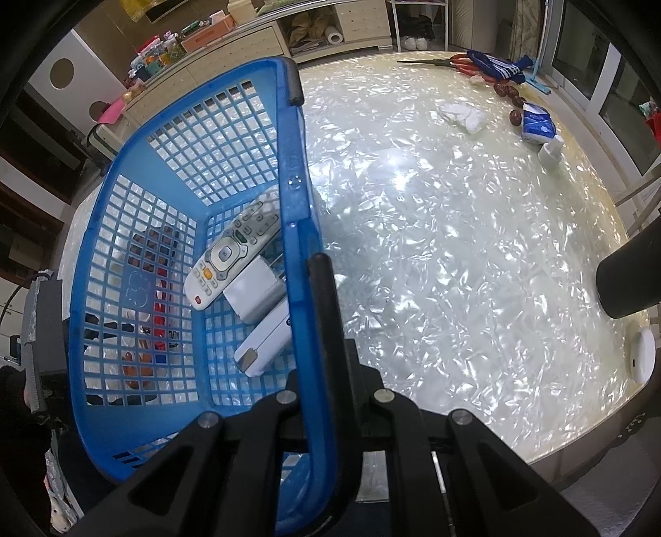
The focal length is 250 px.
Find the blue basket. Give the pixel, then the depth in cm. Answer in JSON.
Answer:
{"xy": [296, 174], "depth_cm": 8.8}

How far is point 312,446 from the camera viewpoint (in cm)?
6.2

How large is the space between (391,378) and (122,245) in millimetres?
248

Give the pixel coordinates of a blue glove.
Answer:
(495, 68)

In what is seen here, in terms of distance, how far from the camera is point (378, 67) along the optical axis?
0.997 ft

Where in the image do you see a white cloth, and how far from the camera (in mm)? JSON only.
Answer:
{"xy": [462, 115], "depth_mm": 228}

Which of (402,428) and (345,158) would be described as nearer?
(402,428)

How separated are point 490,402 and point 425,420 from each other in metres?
0.151

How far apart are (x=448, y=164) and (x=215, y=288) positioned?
262mm

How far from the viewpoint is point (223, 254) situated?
0.205m

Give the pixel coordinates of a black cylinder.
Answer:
(628, 281)

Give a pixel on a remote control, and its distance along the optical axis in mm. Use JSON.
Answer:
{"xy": [231, 256], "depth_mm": 205}

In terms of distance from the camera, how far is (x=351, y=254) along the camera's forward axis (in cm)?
22.4

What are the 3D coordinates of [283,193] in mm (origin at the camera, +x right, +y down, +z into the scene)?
(-18, -32, 86)

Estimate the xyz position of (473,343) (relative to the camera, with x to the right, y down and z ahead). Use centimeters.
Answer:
(11.6, 5.1, 18.1)

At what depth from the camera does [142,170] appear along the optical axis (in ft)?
0.554

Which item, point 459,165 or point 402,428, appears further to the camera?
point 459,165

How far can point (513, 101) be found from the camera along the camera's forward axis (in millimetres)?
228

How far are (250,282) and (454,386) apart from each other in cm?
18.7

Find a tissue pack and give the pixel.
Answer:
(537, 125)

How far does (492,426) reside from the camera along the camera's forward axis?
156 mm

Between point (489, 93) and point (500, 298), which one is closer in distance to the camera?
point (500, 298)

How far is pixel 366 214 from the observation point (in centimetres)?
23.2
